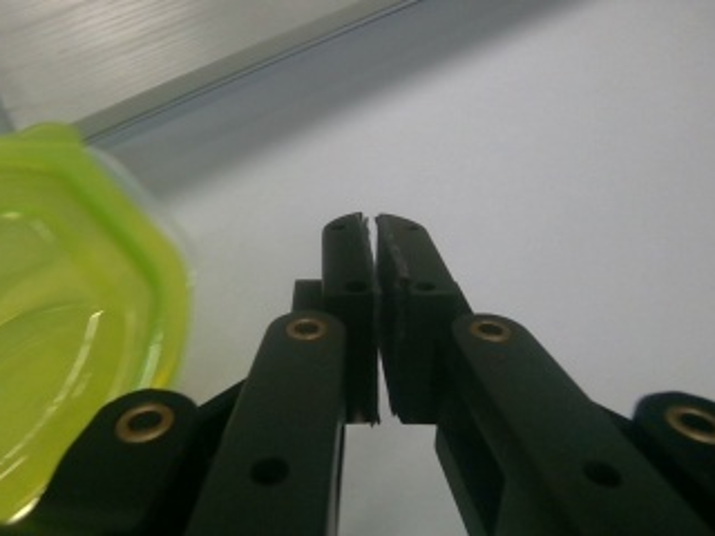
please estimate depth for pixel x=660, y=63 246 millimetres
What's the depth of pixel x=284, y=108 in this frame? 211 millimetres
Checking: how far is pixel x=461, y=228 from pixel x=284, y=108? 93 millimetres
